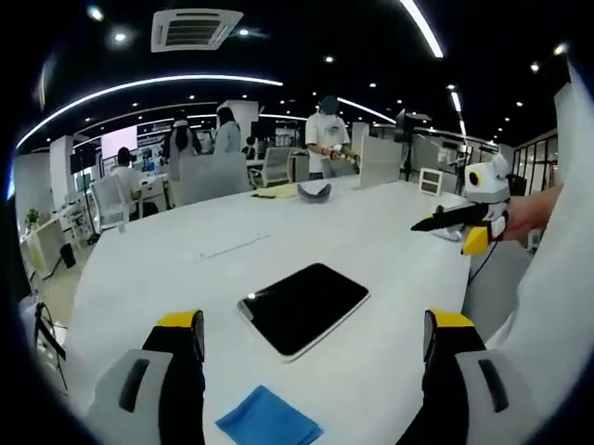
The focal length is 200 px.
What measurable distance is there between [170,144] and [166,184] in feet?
2.26

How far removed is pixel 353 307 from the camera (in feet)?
1.13

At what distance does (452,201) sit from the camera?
1.16 metres

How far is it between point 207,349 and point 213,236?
42.6cm

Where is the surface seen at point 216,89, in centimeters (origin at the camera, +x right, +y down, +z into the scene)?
(-237.1, -355.4, 373.1)

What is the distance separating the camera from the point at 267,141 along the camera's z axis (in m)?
3.88

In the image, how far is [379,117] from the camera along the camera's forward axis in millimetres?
5500

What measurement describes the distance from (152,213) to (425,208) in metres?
2.54

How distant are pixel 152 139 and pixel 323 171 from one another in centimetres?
599.9

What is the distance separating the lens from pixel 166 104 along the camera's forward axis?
351.1cm

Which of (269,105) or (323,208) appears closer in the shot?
(323,208)

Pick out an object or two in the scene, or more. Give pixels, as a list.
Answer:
- flat mirror [303, 307]

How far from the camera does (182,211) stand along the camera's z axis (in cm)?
83.5

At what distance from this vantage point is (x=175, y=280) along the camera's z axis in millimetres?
387

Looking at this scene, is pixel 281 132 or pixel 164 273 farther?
pixel 281 132

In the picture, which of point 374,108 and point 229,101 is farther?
point 374,108

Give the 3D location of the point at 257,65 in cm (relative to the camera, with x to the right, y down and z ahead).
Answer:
(-104.2, -330.9, 289.6)

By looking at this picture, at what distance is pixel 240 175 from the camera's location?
120.5cm
